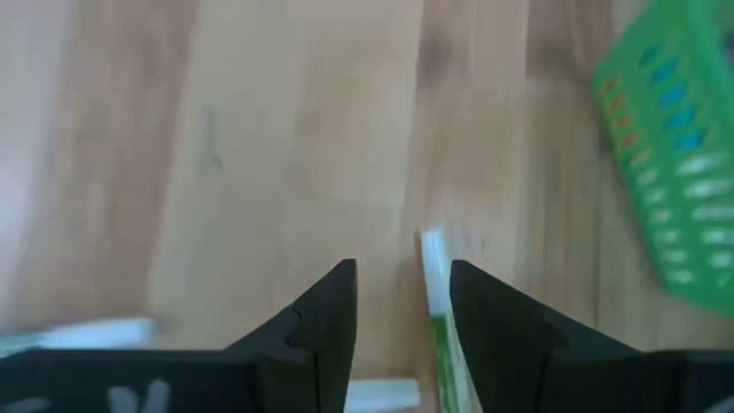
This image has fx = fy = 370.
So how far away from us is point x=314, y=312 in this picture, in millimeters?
72
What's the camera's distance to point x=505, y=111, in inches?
5.4
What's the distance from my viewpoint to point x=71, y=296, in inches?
4.7
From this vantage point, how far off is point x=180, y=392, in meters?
0.037
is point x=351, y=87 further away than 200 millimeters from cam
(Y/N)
N
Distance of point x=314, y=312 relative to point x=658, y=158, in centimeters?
11.3
